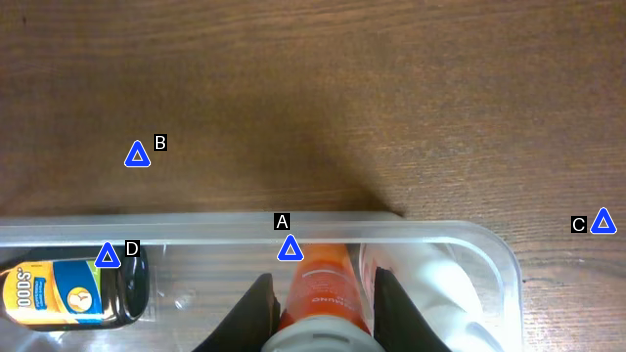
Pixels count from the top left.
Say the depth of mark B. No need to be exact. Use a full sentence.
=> Looking through the camera, mark B is about 8in away.
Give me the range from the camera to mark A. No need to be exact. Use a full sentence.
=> In camera coordinates, mark A has a depth of 8in.
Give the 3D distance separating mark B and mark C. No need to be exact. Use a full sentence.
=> Mark C lies at a distance from mark B of about 12in.
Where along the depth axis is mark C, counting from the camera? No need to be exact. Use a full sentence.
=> The distance between the lens and mark C is 8in.
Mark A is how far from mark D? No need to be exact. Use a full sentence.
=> Measured point to point, mark D and mark A are 4in apart.
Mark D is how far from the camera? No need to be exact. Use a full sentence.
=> Mark D appears at a camera distance of 7in.
